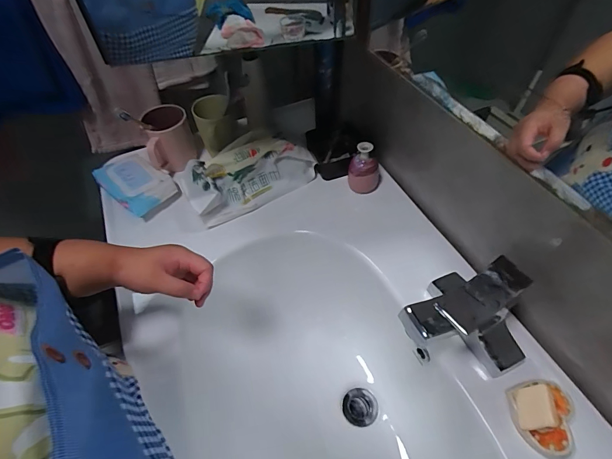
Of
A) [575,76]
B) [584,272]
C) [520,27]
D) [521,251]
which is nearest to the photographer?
[584,272]

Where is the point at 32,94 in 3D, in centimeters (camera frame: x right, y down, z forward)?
(-47.0, -23.1, 63.3)

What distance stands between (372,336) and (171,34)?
67.7 cm

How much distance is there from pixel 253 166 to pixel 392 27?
1.652 feet

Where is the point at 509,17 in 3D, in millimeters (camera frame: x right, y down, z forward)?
(780, -814, 1412)

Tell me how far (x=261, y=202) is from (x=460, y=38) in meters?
1.277

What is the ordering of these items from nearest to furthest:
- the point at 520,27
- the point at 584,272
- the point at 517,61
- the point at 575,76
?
1. the point at 584,272
2. the point at 575,76
3. the point at 520,27
4. the point at 517,61

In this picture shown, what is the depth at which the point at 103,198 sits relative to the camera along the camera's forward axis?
66.8cm

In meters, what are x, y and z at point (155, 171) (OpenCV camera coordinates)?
(-0.276, -0.105, 0.673)

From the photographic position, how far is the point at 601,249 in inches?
15.86

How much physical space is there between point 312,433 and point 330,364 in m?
0.112

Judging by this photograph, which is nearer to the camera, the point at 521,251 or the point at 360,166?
the point at 521,251

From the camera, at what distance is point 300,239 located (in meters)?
0.646

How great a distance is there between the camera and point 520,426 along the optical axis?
16.75 inches

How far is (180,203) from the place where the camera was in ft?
2.249

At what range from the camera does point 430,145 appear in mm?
625

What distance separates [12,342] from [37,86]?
1.863ft

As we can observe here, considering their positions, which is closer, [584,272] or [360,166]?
[584,272]

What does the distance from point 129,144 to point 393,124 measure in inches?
21.25

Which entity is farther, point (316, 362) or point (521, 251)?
point (316, 362)

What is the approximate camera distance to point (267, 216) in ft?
2.172

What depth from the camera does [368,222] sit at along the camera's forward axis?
642 mm

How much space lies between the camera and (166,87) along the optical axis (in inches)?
28.80
